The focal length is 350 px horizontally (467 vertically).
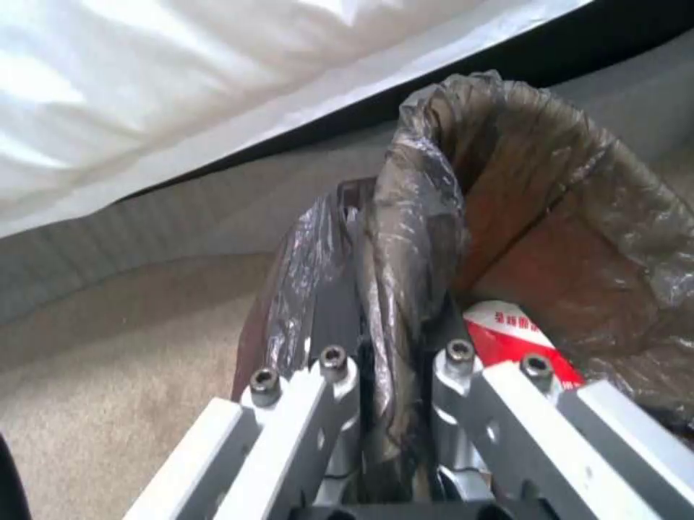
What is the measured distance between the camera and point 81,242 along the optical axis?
0.65 metres

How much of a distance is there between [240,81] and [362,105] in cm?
13.2

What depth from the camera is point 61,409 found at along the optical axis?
1.946 ft

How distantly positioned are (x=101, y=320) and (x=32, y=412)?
0.15 m

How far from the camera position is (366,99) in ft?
1.28

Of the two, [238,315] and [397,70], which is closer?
[397,70]

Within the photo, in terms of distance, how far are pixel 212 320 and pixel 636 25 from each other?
2.315 feet

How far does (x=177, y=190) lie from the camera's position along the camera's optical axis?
0.59 metres

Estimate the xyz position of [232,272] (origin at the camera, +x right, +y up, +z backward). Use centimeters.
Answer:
(-21.8, -1.2, -68.5)

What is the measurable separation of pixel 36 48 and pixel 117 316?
453 millimetres

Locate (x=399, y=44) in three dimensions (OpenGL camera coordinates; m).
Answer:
(0.055, 0.169, -0.362)

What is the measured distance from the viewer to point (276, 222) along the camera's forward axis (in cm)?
61.4

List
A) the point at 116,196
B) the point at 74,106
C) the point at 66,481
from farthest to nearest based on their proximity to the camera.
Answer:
1. the point at 66,481
2. the point at 116,196
3. the point at 74,106

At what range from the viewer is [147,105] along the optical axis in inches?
13.83

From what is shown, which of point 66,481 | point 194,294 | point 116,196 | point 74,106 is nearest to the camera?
point 74,106

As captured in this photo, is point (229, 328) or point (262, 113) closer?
point (262, 113)

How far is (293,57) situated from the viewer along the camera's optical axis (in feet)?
1.15

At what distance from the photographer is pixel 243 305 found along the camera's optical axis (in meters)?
0.65

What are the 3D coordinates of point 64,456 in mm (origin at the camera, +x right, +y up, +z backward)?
(-442, -226, -555)

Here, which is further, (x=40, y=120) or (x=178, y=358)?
(x=178, y=358)

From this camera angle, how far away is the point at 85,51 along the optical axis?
1.037 feet

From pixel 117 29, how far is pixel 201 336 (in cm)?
41.0

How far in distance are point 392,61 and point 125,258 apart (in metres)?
0.60
